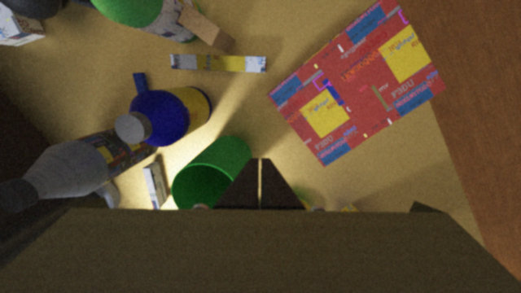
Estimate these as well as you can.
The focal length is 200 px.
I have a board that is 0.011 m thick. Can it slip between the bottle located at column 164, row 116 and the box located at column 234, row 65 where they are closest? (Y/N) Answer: Y
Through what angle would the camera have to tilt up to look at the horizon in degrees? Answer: 70
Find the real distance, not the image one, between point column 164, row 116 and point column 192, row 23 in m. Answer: 0.107
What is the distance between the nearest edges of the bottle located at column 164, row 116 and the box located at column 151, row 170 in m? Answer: 0.092
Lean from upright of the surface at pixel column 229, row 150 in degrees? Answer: 1
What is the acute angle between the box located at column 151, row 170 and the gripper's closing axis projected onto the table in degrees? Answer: 86
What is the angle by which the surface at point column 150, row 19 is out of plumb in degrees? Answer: 0
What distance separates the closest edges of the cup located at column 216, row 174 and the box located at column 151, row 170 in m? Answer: 0.096
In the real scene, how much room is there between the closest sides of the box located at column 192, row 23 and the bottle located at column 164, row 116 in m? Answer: 0.070
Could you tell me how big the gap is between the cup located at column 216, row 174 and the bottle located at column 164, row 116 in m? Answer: 0.028
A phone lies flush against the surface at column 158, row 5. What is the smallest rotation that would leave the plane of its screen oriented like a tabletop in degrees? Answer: 90
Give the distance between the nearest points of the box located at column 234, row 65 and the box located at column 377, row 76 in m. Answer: 0.024
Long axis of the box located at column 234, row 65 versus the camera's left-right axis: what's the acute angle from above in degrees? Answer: 2
